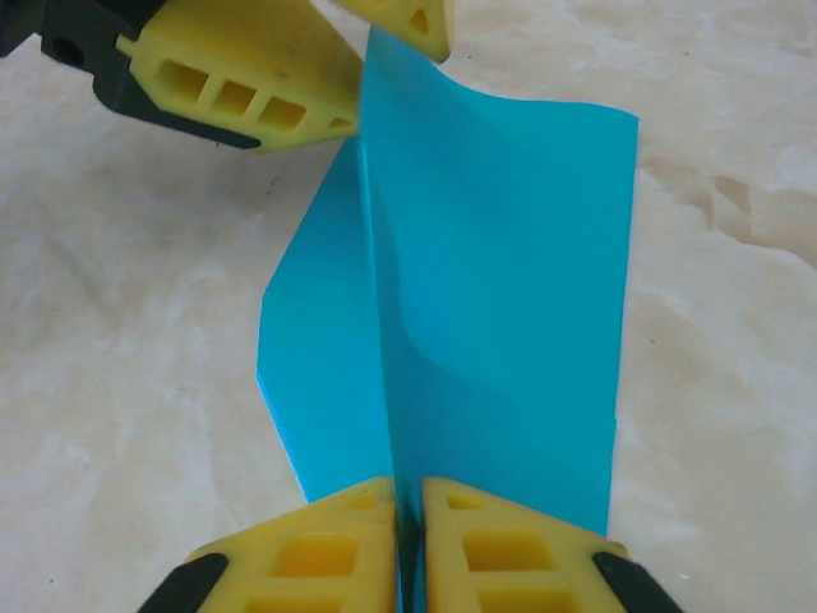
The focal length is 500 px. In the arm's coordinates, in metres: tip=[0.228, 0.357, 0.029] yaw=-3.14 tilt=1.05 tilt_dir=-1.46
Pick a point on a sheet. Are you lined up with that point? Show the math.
Sheet: at (511, 281)
Spot straight below the gripper: (428, 523)
Gap right in the image: about 0.024 m
Gap up in the image: about 0.057 m
Image right, in the arm's axes = (cos(yaw), sin(yaw)) = (cos(-3.14), sin(-3.14)) = (-1.000, -0.002)
Image up, in the arm's axes = (-sin(yaw), cos(yaw)) = (0.002, -1.000)
Move = gap right * image right + gap up * image up = 0.024 * (-1.000, -0.002) + 0.057 * (0.002, -1.000) = (-0.024, -0.057) m
Target = tip + move = (0.228, 0.357) + (-0.024, -0.057) = (0.204, 0.300) m
Distance to move = sqrt((-0.024)^2 + (-0.057)^2) = 0.062 m
Lined up (within 0.02 m)? 0.062 >= 0.02, so no
